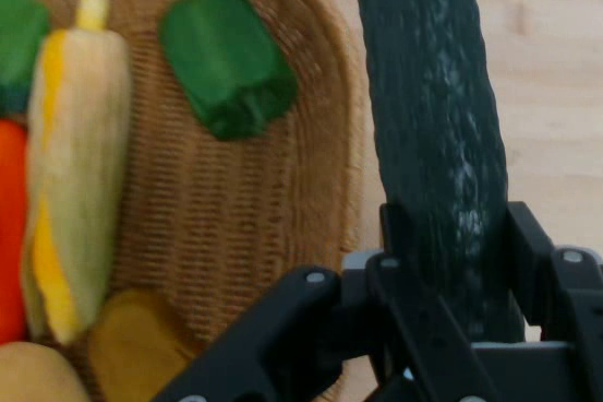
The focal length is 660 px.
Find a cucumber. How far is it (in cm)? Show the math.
Location: (431, 113)
Edges: (375, 130), (497, 113)
Size in the image = √((497 - 375)² + (130 - 113)²) = 123 px
Actual size ≈ 3.5 cm
Distance from the camera = focal length · actual size / size in the image = 660 · 3.5 / 123 = 18.8 cm
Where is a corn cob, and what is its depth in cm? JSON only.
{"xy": [77, 187], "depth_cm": 36.8}
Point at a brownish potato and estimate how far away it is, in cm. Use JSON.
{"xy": [135, 358], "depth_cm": 35.2}
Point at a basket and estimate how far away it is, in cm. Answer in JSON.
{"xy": [273, 221], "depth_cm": 41.4}
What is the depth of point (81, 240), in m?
0.364
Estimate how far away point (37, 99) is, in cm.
38.0
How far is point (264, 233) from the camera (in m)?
0.411
